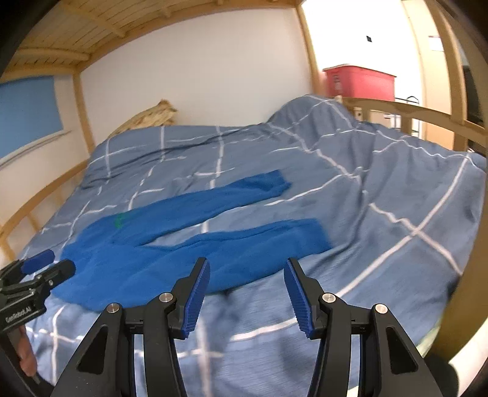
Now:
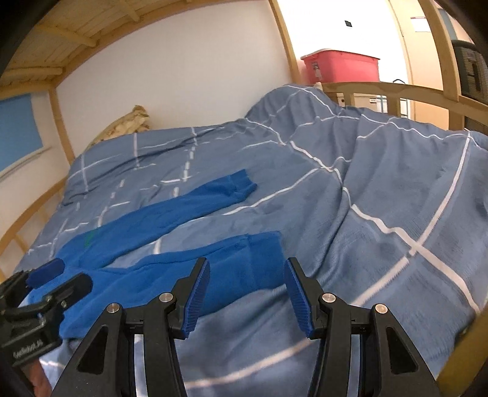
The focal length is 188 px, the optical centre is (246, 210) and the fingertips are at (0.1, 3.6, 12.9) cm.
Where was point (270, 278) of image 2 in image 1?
[319, 247]
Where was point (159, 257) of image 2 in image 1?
[211, 235]
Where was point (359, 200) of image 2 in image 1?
[376, 200]
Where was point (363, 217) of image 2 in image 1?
[379, 211]
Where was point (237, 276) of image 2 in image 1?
[294, 245]
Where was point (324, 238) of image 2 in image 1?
[352, 223]
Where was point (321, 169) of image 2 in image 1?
[344, 176]
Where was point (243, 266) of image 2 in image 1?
[298, 239]
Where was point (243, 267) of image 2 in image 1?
[297, 240]
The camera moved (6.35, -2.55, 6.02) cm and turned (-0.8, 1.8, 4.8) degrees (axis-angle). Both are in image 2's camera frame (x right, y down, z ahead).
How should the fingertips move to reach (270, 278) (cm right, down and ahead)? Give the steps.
In image 1: (319, 247)
Lens distortion: too large to triangulate
Depth by eye: about 15.7 cm
Right of the camera: about 2.1 cm
Down from the camera: about 6.0 cm
Offset = (right, down, depth) - fingertips = (2.1, 6.0, 15.7) - (0.1, 3.6, 12.9) = (2.0, 2.4, 2.8) cm
Between the fingers? no
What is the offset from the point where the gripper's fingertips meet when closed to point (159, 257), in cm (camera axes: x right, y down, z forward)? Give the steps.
In image 1: (211, 235)
Lens distortion: too large to triangulate
Depth by eye: about 24.6 cm
Right of the camera: about -12.7 cm
Down from the camera: about 6.9 cm
Offset = (right, down, depth) - fingertips = (-12.7, 6.9, 24.6) - (0.1, 3.6, 12.9) = (-12.8, 3.3, 11.7) cm
Between the fingers? no
